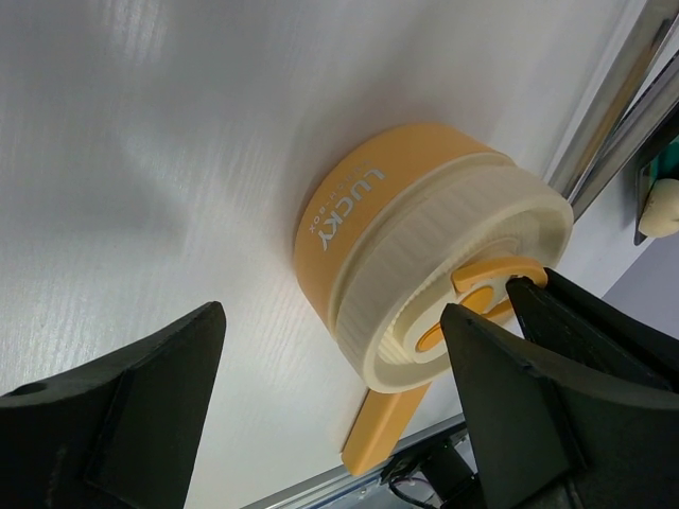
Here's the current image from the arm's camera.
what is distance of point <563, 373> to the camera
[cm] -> About 8.3cm.
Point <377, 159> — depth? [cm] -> About 17.2cm.
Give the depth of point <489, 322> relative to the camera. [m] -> About 0.120m.
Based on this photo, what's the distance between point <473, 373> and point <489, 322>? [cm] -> About 1.5cm.
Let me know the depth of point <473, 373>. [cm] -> About 11.6cm.
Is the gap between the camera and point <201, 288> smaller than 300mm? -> Yep.
